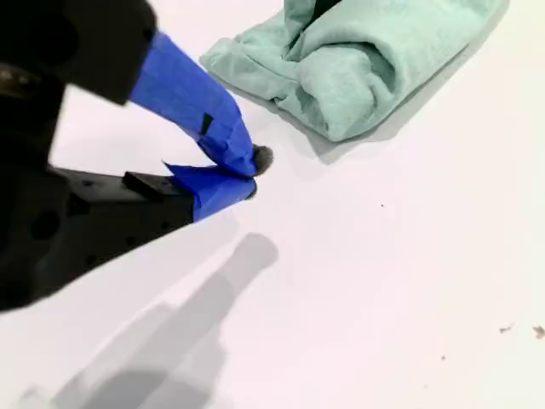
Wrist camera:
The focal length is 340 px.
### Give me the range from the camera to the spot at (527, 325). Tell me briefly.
The spot at (527, 325) lies at roughly 80 mm from the camera.

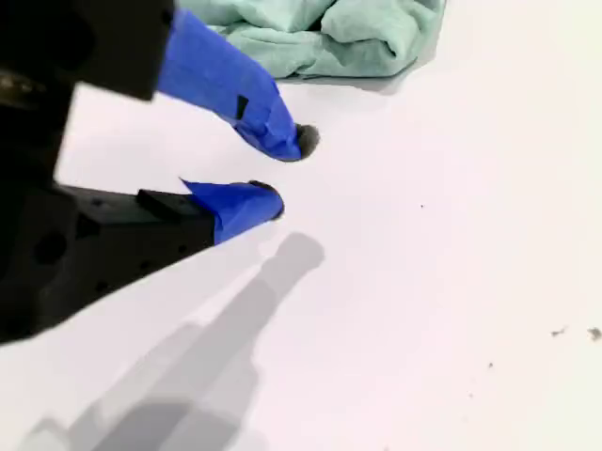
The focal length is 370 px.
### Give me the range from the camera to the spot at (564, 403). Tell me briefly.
The spot at (564, 403) lies at roughly 75 mm from the camera.

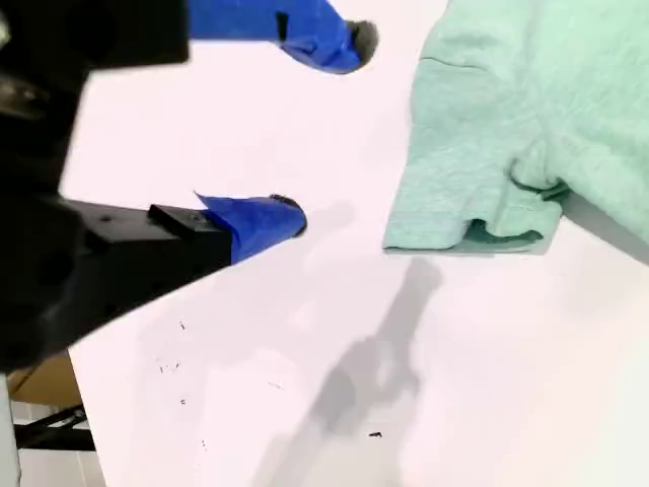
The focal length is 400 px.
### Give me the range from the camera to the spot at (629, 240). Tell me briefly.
The spot at (629, 240) lies at roughly 104 mm from the camera.

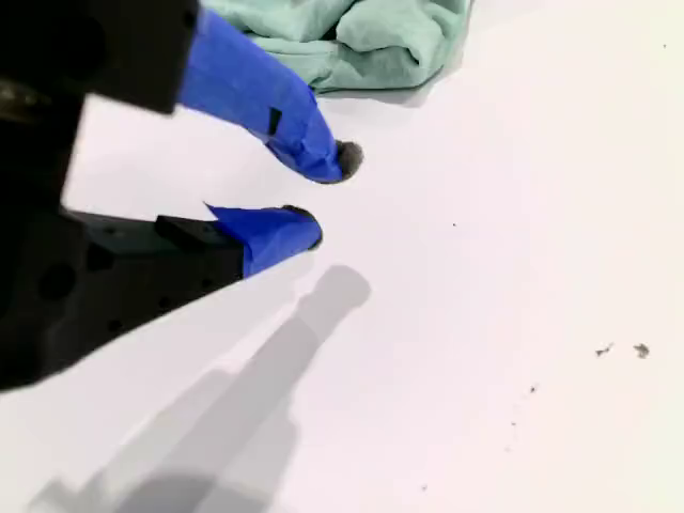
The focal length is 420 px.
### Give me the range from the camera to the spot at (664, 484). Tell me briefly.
The spot at (664, 484) lies at roughly 72 mm from the camera.

